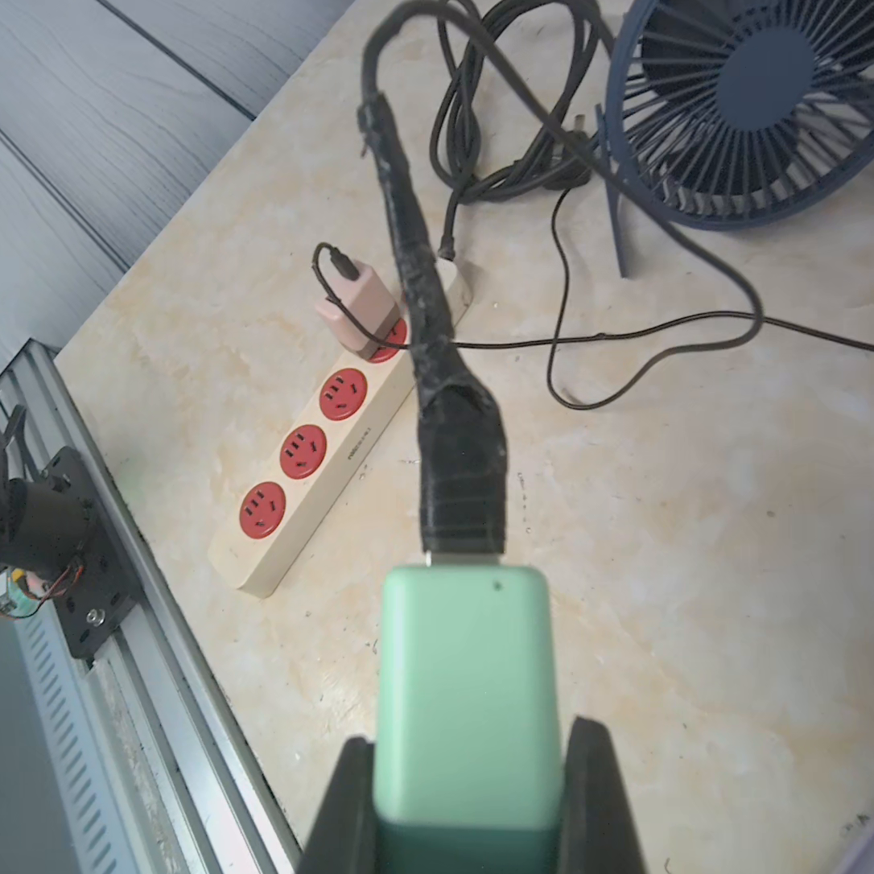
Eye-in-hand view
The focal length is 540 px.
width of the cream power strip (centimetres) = 5.1
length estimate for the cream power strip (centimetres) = 17.5
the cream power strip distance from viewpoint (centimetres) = 35.5
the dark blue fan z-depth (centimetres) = 23.9
